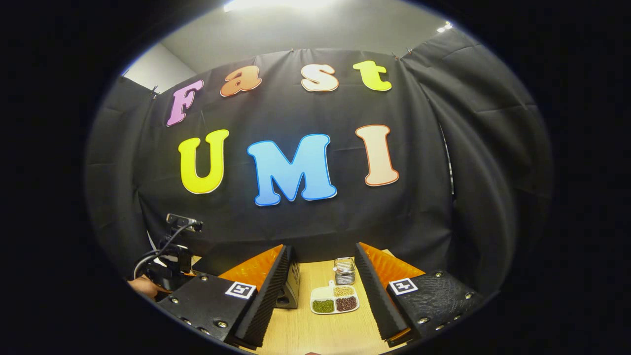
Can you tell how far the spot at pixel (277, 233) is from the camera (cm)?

62.0 cm

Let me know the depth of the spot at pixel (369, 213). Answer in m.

0.641 m

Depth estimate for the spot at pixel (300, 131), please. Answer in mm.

615 mm

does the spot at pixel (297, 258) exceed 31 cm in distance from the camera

yes

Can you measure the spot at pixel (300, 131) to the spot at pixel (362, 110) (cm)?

30.9 cm

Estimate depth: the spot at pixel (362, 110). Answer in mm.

633 mm

